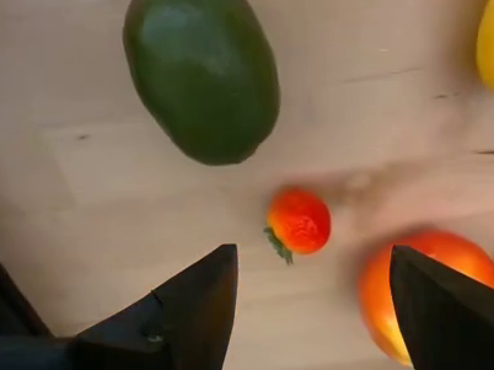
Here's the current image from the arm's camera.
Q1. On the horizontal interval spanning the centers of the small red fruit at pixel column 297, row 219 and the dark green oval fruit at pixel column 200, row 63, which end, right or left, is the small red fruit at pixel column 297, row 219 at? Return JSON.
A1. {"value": "right"}

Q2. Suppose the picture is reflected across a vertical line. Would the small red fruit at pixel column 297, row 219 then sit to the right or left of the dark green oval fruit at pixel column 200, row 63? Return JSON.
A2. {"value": "left"}

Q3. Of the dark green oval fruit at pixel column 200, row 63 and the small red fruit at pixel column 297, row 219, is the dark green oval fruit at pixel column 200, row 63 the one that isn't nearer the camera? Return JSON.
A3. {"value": "no"}

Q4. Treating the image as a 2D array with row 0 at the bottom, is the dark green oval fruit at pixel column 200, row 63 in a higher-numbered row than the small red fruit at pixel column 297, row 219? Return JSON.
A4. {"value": "yes"}

